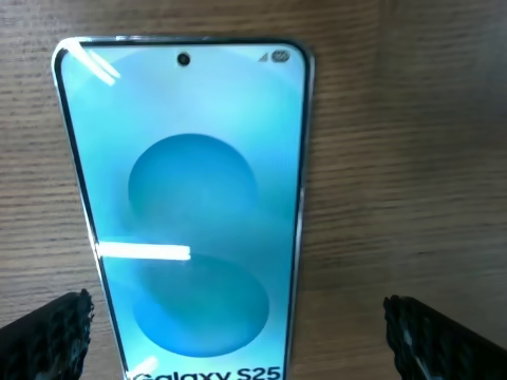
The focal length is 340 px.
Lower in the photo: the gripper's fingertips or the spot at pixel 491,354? the spot at pixel 491,354
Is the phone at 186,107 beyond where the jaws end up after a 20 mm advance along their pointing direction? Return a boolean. true
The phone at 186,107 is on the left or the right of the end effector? left
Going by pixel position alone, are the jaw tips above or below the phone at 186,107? below
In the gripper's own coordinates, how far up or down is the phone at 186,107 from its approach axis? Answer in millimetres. up: 49 mm
